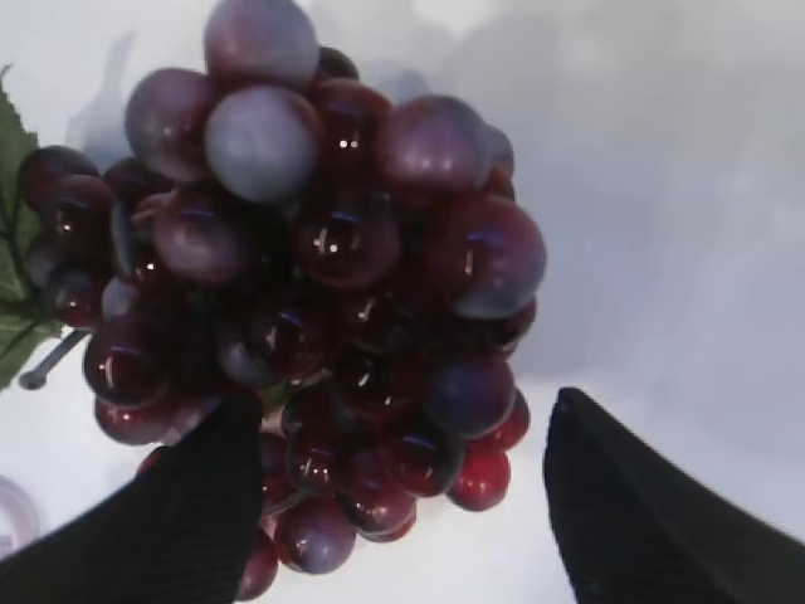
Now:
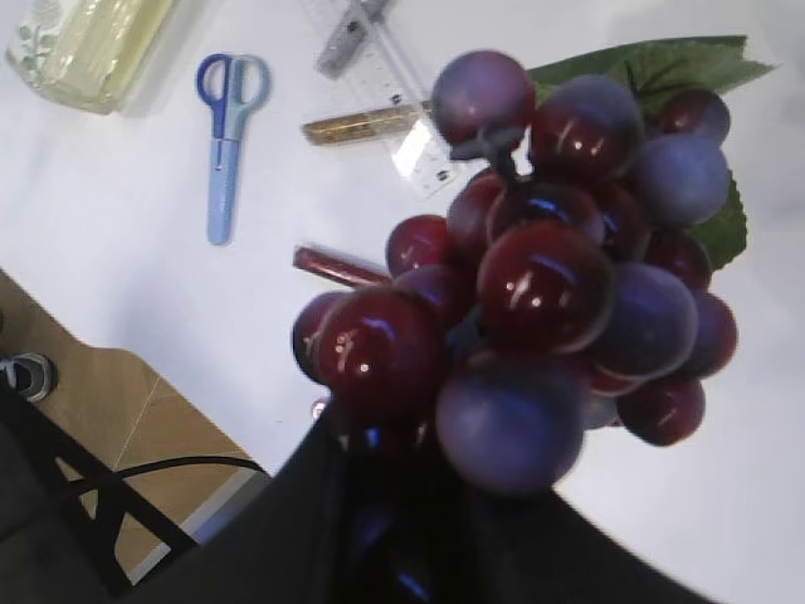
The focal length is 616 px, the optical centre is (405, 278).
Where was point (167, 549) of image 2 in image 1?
out of view
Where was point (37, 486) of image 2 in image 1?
out of view
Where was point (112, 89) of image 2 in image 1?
out of view
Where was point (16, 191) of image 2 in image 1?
out of view
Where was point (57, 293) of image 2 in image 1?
out of view
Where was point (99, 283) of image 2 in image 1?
out of view
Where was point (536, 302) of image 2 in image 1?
moved
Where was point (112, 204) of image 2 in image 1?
out of view
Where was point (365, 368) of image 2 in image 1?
moved
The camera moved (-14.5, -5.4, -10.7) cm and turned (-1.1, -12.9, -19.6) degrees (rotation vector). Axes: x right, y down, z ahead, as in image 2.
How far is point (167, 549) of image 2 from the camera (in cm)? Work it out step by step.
In image 1: out of view, so can't triangulate
Estimated depth: about 60.5 cm
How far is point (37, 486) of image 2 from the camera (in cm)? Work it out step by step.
In image 1: out of view, so can't triangulate
Estimated depth: about 49.2 cm
